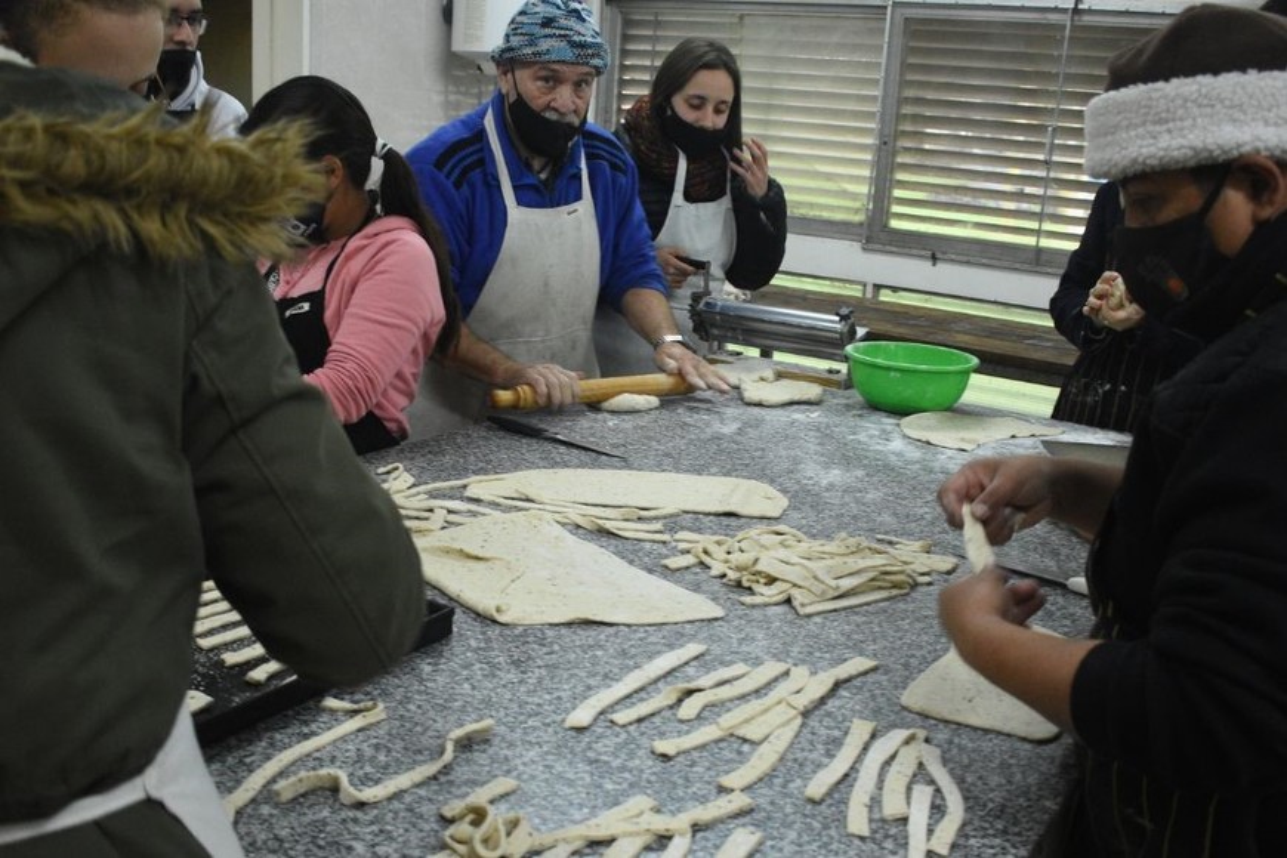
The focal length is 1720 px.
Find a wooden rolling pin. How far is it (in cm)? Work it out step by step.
Location: (596, 389)
Endpoints: (491, 398), (687, 382)
Size in the image = √((687 − 491)² + (398 − 382)²) = 197 px
Real size ≈ 37.9 cm
Distance from the camera = focal length × real size ÷ size in the image = 1720 × 37.9 ÷ 197 = 330.9 cm
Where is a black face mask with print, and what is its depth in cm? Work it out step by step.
Location: (1169, 258)
Endpoints: (1129, 290), (1227, 176)
Size in the image = √((1227 − 1129)² + (290 − 176)²) = 150 px
Real size ≈ 17.3 cm
Distance from the camera = focal length × real size ÷ size in the image = 1720 × 17.3 ÷ 150 = 198.4 cm
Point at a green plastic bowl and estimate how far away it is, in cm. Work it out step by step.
Location: (909, 375)
Endpoints: (849, 370), (969, 379)
Size in the image = √((969 − 849)² + (379 − 370)²) = 120 px
Real size ≈ 23.9 cm
Distance from the camera = focal length × real size ÷ size in the image = 1720 × 23.9 ÷ 120 = 342.6 cm
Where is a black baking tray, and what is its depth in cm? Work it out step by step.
Location: (277, 688)
Endpoints: (194, 715), (454, 614)
Size in the image = √((454 − 194)² + (715 − 614)²) = 279 px
Real size ≈ 34.5 cm
Distance from the camera = focal length × real size ÷ size in the image = 1720 × 34.5 ÷ 279 = 212.7 cm
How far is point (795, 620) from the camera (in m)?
2.43
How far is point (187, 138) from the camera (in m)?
1.67
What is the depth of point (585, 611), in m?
2.39
